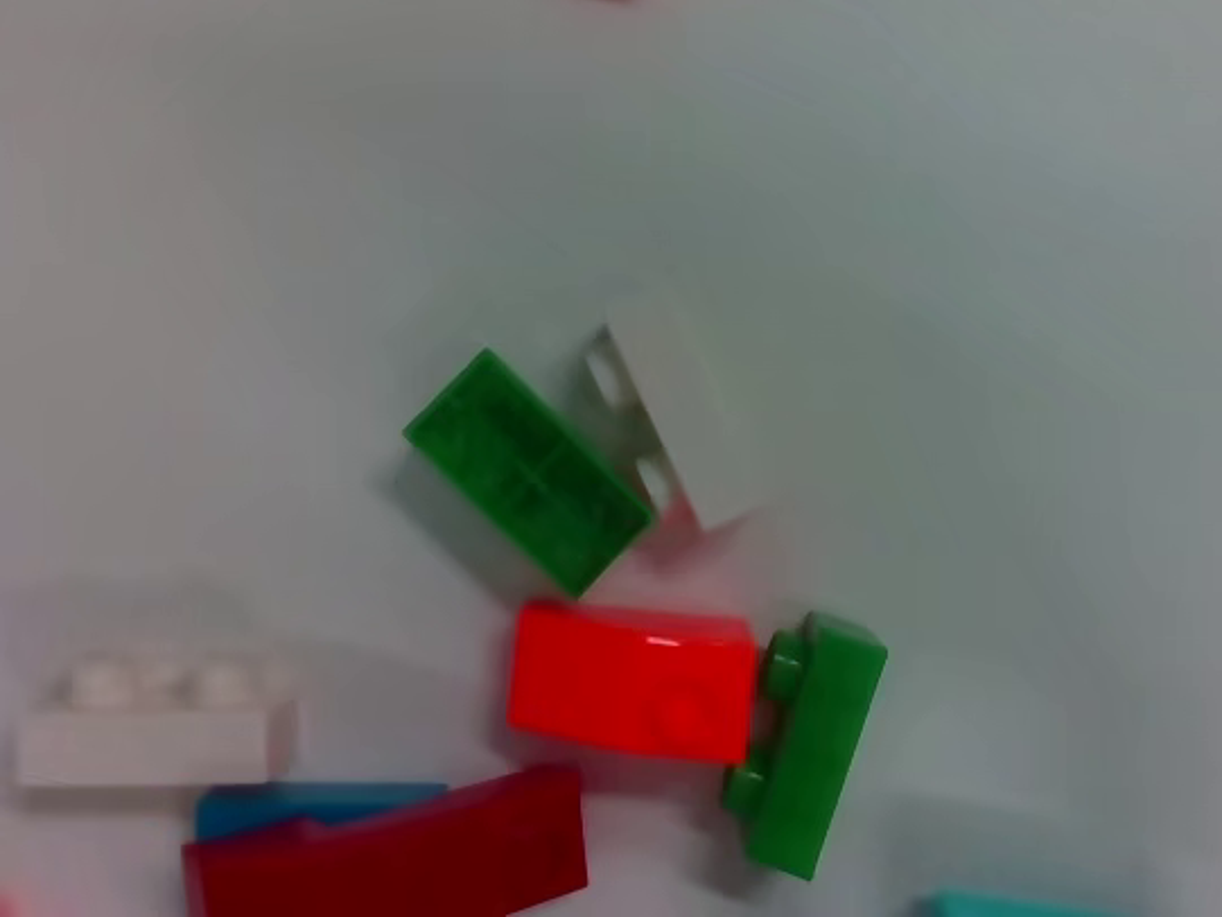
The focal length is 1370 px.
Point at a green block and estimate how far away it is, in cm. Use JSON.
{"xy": [489, 432], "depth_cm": 18.2}
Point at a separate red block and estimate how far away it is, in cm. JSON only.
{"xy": [484, 850], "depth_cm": 17.8}
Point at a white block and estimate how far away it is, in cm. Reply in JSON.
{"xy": [132, 719], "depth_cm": 17.7}
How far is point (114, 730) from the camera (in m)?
0.176
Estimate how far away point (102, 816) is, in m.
0.190
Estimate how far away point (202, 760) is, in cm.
17.7
